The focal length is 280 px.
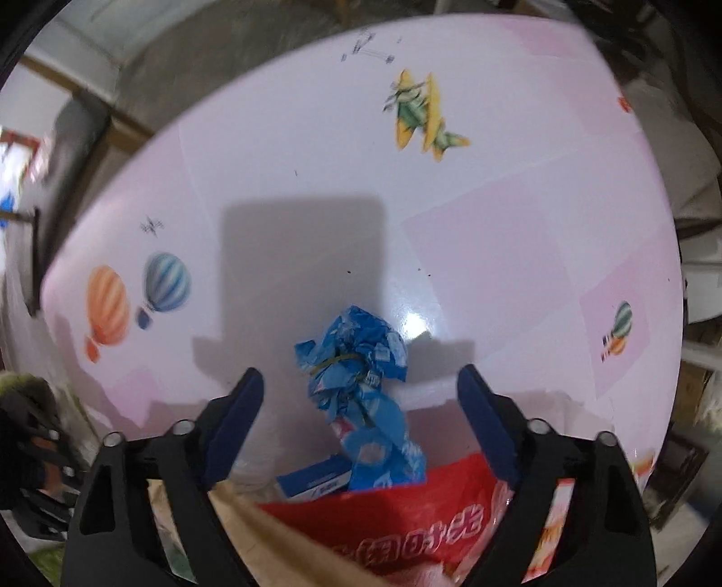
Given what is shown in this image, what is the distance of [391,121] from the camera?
0.502ft

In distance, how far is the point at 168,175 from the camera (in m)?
0.157

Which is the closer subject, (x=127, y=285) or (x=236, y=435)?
(x=236, y=435)

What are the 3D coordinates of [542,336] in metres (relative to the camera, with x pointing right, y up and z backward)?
(0.128, -0.026, -0.162)

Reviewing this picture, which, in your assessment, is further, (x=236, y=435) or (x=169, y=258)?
(x=169, y=258)

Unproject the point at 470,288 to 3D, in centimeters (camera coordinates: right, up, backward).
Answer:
(6.9, 0.7, -16.1)

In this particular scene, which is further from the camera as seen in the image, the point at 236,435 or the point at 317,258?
the point at 317,258

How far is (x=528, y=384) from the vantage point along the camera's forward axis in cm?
16.4

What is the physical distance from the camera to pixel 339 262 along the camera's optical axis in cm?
16.1

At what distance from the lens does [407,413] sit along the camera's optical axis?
167 mm

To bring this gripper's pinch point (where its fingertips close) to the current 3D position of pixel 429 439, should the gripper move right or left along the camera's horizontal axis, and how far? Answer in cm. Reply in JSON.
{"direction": "right", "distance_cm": 4.8}

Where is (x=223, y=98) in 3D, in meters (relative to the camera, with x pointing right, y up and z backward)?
(-0.103, 0.153, -0.152)

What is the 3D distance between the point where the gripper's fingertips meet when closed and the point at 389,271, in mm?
64

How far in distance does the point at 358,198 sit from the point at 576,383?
21.4 centimetres

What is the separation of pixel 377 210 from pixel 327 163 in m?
0.043

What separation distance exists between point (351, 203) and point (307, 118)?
69 mm

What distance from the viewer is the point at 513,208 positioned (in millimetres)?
156

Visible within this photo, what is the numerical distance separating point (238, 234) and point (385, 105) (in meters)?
0.128

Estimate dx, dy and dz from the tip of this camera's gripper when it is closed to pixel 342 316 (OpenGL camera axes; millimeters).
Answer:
(-9, 28, -15)

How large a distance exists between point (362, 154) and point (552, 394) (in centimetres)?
21.7

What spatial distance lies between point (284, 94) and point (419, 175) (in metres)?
0.113

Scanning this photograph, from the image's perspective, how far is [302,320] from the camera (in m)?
0.164

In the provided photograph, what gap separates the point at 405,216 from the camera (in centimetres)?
15.8

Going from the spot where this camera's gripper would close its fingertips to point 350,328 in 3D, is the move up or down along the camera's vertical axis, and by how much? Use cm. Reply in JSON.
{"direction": "up", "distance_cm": 2.2}

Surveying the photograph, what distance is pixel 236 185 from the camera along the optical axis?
0.517 ft
